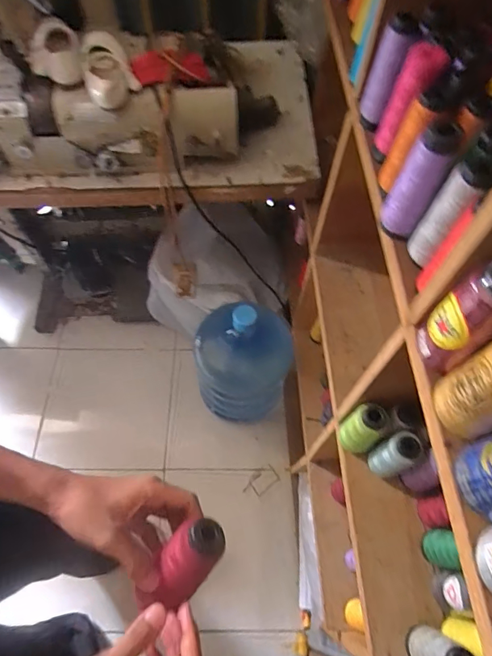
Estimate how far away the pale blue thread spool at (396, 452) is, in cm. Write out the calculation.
Edge pixels: (371, 472), (419, 438)
True size ≈ 8.3 cm
Size in the image = √((419 − 371)² + (472 − 438)²) = 59 px
Focal length ≈ 420 px
Depth = focal length × true size ÷ size in the image = 420 × 8.3 ÷ 59 = 59.1 cm
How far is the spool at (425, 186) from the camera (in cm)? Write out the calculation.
Edge pixels: (452, 122), (390, 236)
True size ≈ 12.4 cm
Size in the image = √((452 − 390)² + (236 − 122)²) = 130 px
Depth = focal length × true size ÷ size in the image = 420 × 12.4 ÷ 130 = 40.1 cm
